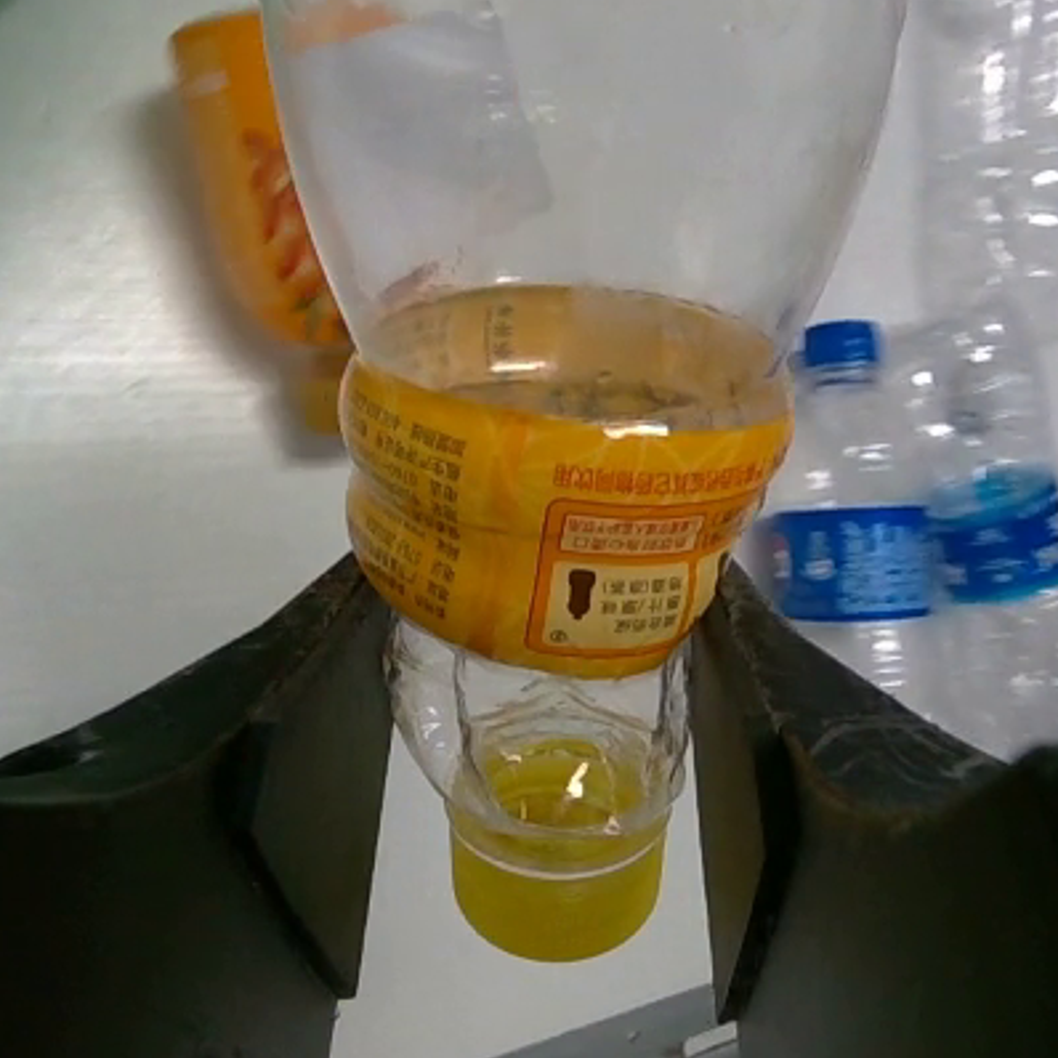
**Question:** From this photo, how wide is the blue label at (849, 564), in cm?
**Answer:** About 5.6 centimeters.

